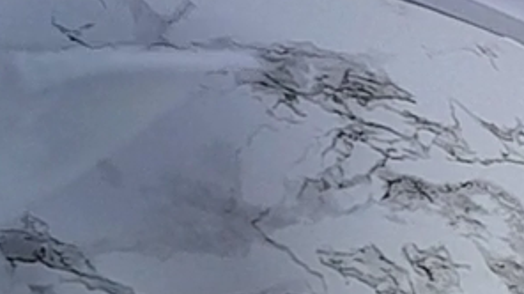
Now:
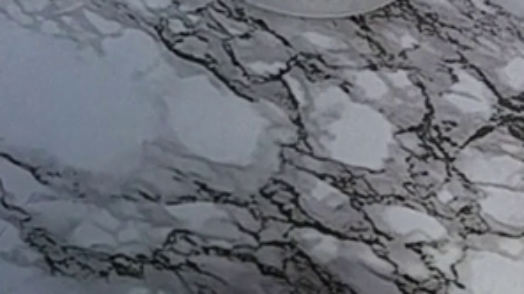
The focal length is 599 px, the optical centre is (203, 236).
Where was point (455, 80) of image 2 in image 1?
out of view
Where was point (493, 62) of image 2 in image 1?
out of view
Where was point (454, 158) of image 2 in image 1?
out of view
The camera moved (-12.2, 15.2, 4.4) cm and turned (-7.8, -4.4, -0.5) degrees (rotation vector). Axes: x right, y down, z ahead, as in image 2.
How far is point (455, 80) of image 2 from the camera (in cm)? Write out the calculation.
In image 1: out of view, so can't triangulate
Depth: about 18.4 cm
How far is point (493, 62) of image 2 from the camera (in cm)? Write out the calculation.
In image 1: out of view, so can't triangulate
Depth: about 18.6 cm
